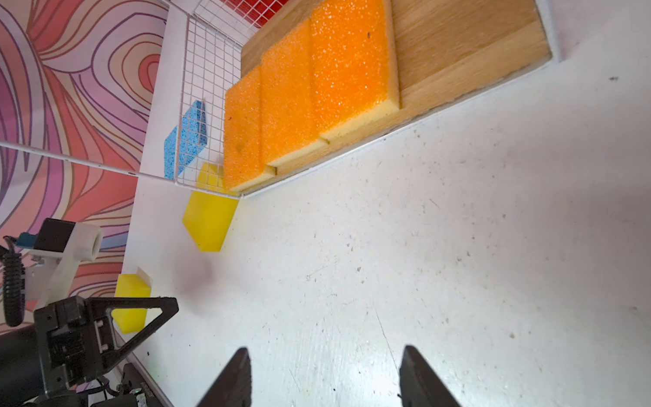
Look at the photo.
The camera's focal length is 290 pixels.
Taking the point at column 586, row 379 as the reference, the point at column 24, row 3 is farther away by 39 centimeters.
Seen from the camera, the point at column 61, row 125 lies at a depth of 58 centimeters.
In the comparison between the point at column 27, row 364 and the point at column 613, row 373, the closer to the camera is the point at column 613, row 373.
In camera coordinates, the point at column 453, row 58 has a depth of 19 centimeters.
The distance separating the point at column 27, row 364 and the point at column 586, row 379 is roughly 38 centimeters.
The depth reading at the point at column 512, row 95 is 18 centimeters.
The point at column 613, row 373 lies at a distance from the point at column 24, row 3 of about 91 centimeters.
